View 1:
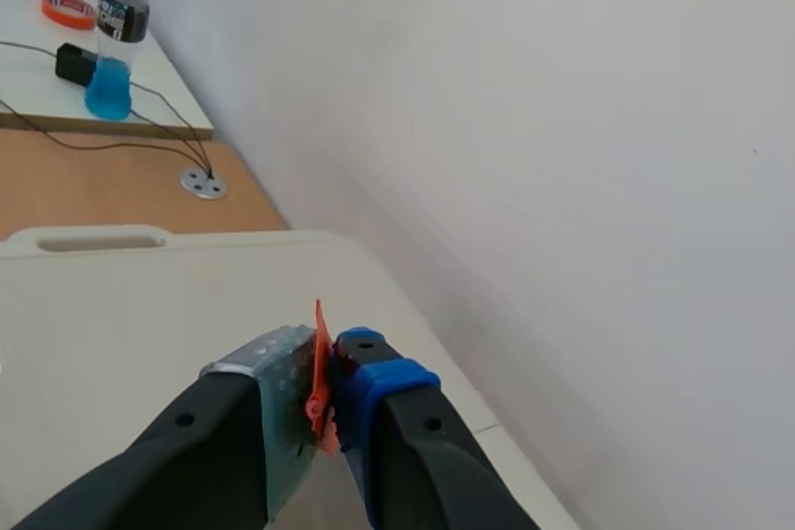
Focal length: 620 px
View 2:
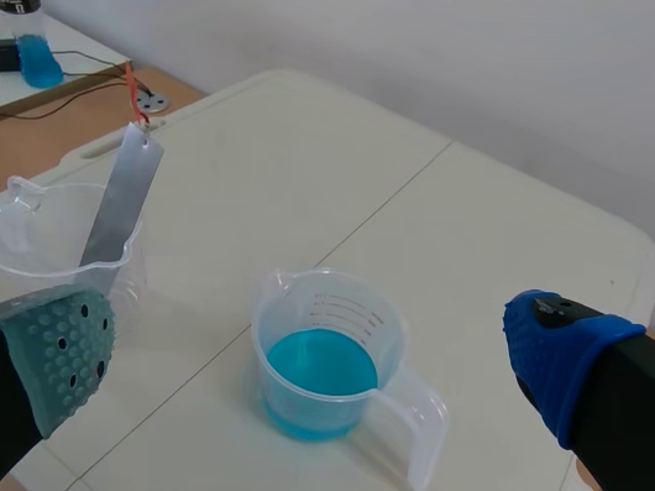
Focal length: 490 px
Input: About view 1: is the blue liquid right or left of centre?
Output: Left.
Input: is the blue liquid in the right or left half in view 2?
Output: Left.
